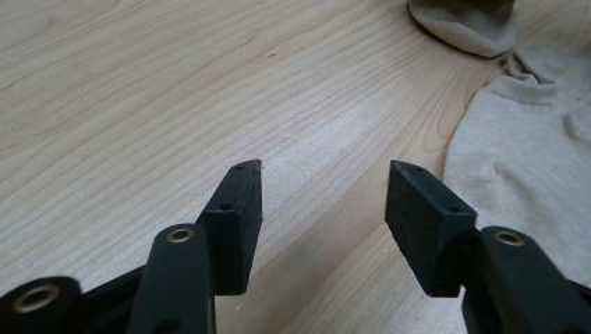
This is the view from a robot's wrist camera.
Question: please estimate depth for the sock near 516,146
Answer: 6.3 in.

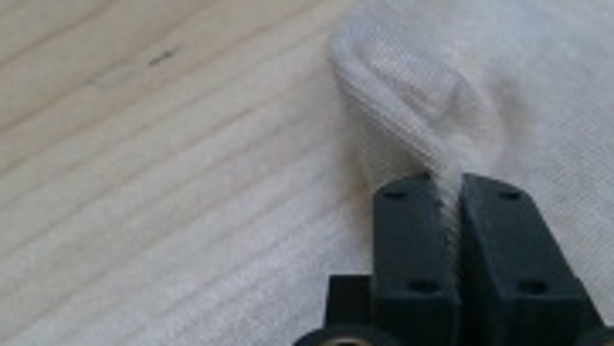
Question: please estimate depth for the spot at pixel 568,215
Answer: 4.1 in.

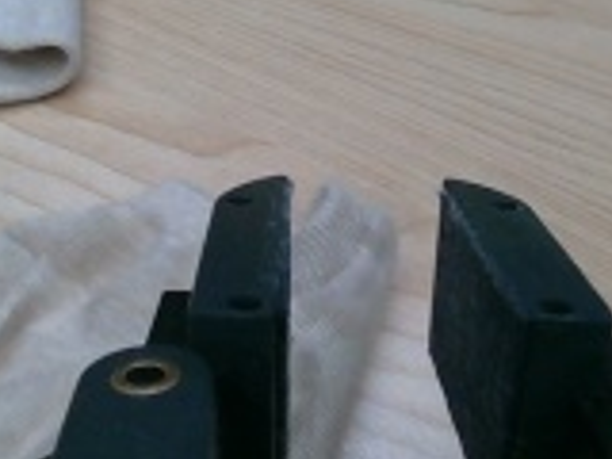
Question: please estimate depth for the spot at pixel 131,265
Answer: 7.5 in.

